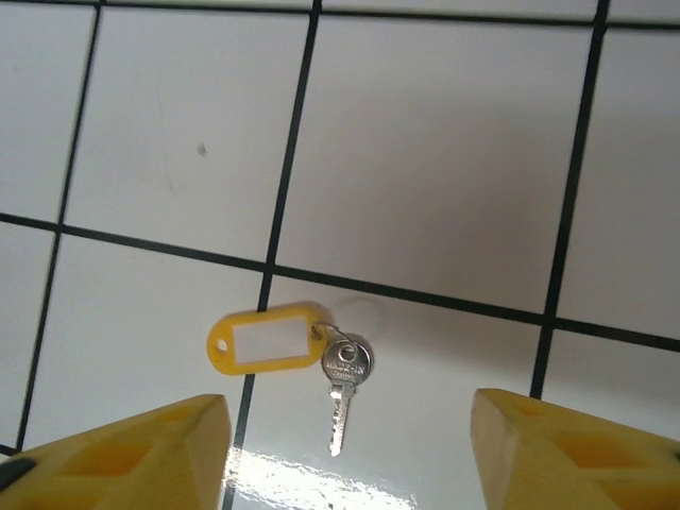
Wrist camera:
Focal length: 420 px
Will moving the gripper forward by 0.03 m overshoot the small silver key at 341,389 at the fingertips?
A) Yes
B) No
B
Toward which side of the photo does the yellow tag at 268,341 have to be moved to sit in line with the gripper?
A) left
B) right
B
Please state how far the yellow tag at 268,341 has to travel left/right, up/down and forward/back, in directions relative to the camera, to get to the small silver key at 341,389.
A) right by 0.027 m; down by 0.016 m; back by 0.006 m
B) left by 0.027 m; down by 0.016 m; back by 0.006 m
A
